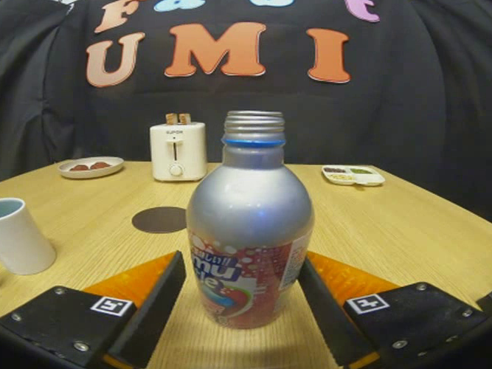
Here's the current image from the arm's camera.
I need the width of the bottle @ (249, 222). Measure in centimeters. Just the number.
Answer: 6.3
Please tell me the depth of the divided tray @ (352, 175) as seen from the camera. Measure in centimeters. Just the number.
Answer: 58.4
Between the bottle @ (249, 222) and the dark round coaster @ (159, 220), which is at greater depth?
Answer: dark round coaster
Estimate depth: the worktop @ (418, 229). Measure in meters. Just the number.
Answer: 0.282
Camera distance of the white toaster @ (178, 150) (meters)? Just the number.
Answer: 0.568
